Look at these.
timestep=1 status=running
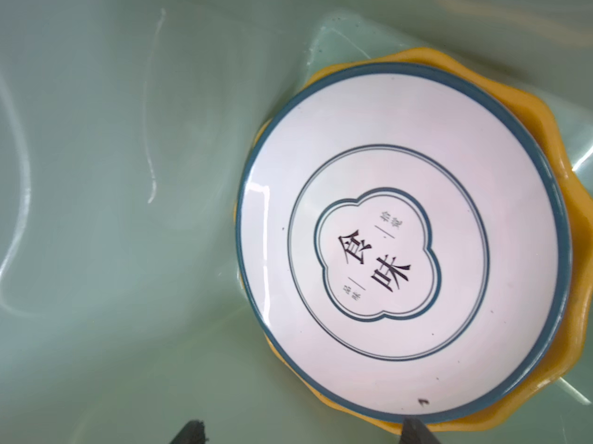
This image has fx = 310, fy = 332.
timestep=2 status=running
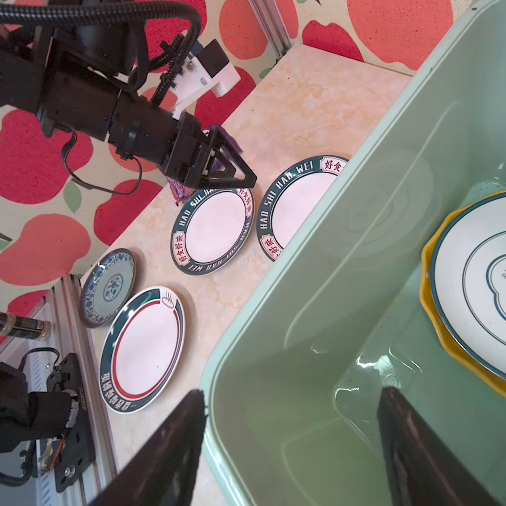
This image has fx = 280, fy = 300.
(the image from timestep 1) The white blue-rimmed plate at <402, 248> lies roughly 107 mm from the fingertips.
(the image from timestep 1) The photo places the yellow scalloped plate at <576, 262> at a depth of 126 mm.
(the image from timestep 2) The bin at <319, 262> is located 118 mm from the end effector's fingertips.
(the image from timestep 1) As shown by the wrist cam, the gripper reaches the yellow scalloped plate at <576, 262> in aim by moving up.
